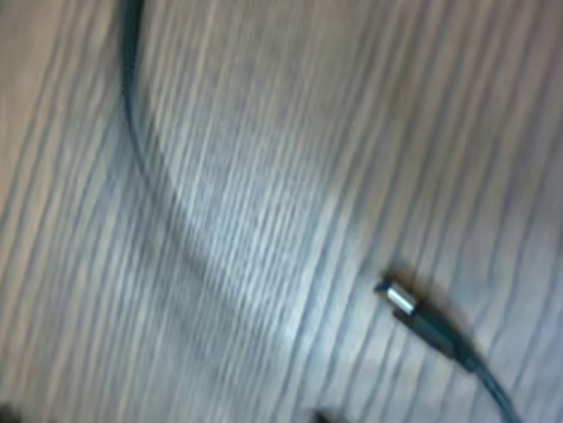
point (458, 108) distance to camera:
23.4 cm
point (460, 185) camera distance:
23.7 cm
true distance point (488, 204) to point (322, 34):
8.8 cm
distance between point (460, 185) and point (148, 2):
14.2 cm
